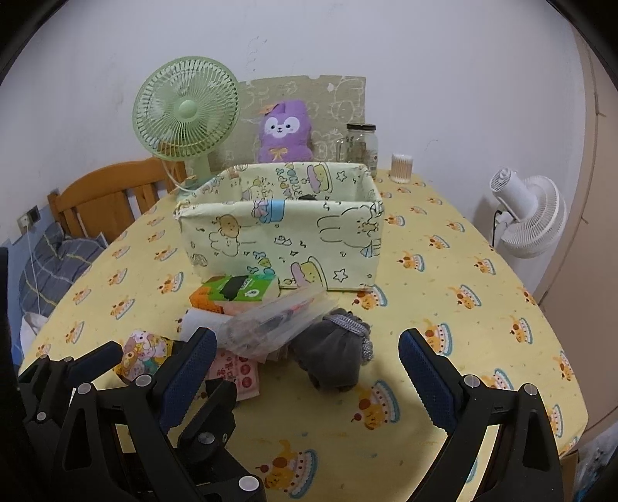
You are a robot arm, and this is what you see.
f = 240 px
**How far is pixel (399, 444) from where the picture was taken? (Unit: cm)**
Approximately 12 centimeters.

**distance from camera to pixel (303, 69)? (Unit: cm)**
About 48 centimeters.

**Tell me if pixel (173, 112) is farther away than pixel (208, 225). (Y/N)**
Y.

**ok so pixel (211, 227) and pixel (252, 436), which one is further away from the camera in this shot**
Looks like pixel (211, 227).

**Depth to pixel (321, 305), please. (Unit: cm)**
It's roughly 18 centimeters from the lens.

